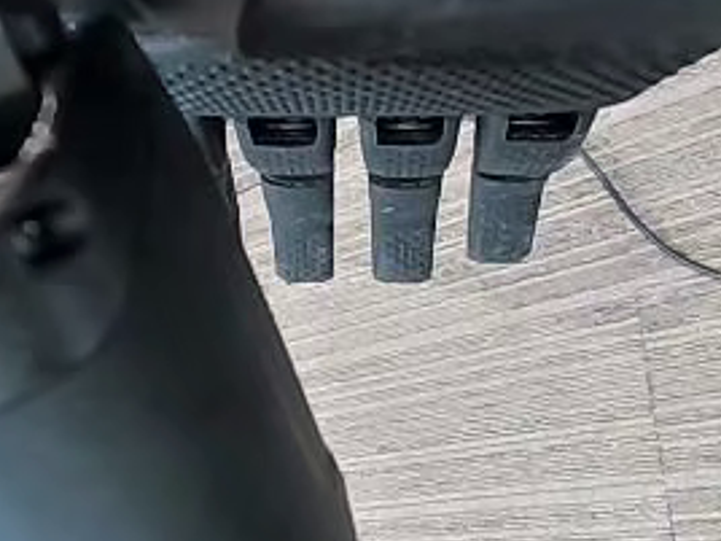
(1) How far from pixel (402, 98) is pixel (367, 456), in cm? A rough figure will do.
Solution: about 75 cm
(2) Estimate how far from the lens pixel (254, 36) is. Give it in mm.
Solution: about 61 mm
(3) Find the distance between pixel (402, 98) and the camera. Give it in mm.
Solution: about 86 mm
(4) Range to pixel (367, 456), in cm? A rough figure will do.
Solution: about 81 cm
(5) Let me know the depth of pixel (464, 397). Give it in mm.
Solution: about 753 mm
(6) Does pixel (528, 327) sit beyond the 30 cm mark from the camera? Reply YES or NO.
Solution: YES
